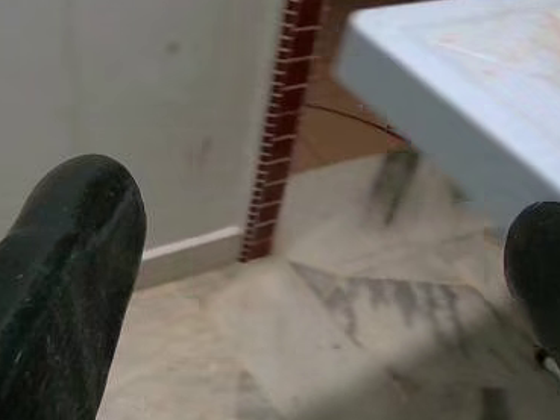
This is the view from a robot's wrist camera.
Which is closest to the camera between the surface at (175, 263) and the surface at (64, 329)?
a: the surface at (64, 329)
b: the surface at (175, 263)
=> a: the surface at (64, 329)
I'd like the distance from the camera to the surface at (56, 18).
a: 16.1 inches
b: 9.1 inches
c: 51.2 inches
d: 28.8 inches
=> d: 28.8 inches
The surface at (252, 252): less than 30 inches from camera?
a: No
b: Yes
=> a: No
please estimate depth for the surface at (386, 244)
a: 83.2 inches
b: 136.4 inches
c: 50.8 inches
=> c: 50.8 inches
How far does the camera sit from the surface at (287, 164)?
a: 41.9 inches
b: 26.4 inches
=> a: 41.9 inches
